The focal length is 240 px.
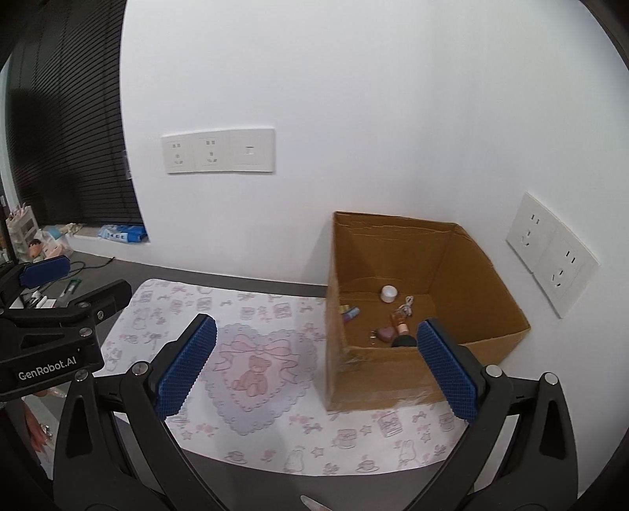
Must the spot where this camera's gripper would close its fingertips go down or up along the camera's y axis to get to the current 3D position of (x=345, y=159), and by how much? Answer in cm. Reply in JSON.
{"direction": "up", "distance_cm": 20.2}

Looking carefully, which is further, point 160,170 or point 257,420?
point 160,170

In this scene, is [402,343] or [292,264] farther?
[292,264]

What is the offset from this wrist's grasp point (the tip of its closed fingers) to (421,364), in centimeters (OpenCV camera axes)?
(12.2, 10.0, 11.3)

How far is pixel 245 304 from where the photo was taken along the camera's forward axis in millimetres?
546

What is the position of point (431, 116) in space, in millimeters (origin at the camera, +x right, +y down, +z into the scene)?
(211, -241, 360)

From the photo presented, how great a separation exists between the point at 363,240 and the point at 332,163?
6.62 inches

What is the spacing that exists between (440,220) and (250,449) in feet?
1.906

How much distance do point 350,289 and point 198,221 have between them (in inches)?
15.79

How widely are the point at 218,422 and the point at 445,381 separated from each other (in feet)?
1.332

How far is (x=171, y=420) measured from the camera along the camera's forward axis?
0.969 feet

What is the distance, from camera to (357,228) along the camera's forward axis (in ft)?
1.570

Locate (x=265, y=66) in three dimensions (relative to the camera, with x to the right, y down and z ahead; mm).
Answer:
(-88, -319, 330)

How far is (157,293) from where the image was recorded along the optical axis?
0.544 m

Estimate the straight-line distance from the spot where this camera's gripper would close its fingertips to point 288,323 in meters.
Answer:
0.408

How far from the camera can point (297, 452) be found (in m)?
0.288

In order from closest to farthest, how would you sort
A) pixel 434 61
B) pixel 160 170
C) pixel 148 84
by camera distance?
pixel 434 61
pixel 148 84
pixel 160 170

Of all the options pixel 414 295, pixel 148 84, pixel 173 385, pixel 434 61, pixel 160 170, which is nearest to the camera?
pixel 173 385

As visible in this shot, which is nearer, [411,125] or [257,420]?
[257,420]

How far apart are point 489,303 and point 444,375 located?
0.356m

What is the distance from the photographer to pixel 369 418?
34.0 centimetres

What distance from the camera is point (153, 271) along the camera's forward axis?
0.612 metres

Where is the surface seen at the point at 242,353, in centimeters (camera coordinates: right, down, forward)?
(-14.8, 21.0, 44.1)

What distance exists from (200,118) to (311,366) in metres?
0.531

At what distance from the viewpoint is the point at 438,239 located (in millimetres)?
483

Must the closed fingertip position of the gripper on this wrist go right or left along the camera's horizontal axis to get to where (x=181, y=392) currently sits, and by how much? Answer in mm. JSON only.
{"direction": "left", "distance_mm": 52}

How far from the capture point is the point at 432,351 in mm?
95
